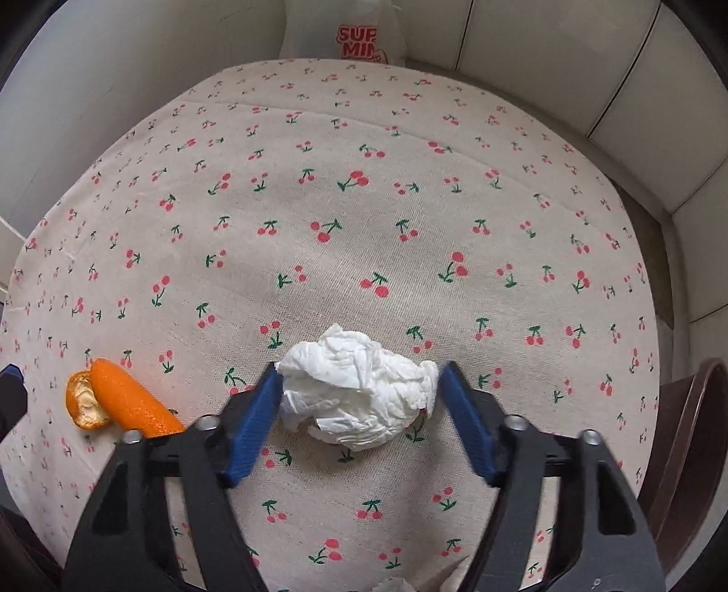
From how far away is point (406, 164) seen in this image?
159 mm

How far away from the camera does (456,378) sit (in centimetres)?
9.8

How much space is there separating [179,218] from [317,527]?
186 mm

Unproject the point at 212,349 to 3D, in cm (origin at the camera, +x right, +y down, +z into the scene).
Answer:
(-7.2, 2.5, 11.9)

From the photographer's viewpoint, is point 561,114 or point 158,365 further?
point 561,114

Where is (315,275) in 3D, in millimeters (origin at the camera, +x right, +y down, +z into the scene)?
(-23, -10, 133)

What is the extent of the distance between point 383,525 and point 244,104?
0.307m

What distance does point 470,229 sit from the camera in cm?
14.3

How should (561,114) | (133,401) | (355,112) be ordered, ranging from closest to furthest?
1. (133,401)
2. (355,112)
3. (561,114)

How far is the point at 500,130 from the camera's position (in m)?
0.180

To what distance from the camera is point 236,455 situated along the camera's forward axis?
62mm

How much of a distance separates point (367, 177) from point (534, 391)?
5.80 inches

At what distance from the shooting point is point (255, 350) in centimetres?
12.0

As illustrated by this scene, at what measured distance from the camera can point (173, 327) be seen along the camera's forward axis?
0.122 m

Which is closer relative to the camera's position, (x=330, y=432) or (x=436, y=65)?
(x=330, y=432)

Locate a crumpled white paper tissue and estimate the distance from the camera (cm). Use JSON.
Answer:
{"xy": [355, 388], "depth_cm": 8.9}

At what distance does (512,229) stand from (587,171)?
0.142 metres

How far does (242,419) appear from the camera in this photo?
7.3cm
